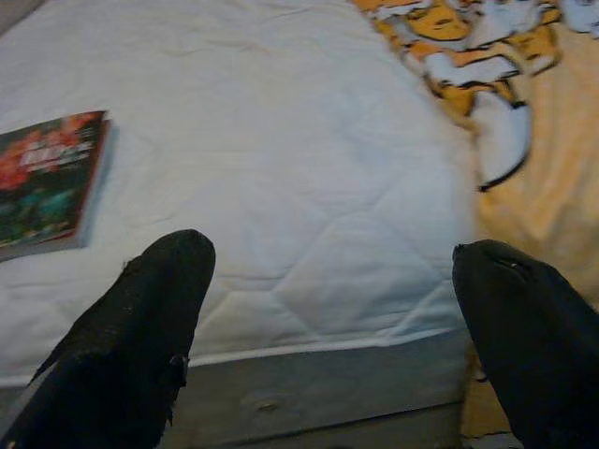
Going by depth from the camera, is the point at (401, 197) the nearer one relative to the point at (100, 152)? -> Yes.
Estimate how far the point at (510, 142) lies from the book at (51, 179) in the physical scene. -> 46.5cm.
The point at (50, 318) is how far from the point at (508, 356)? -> 37.6cm.
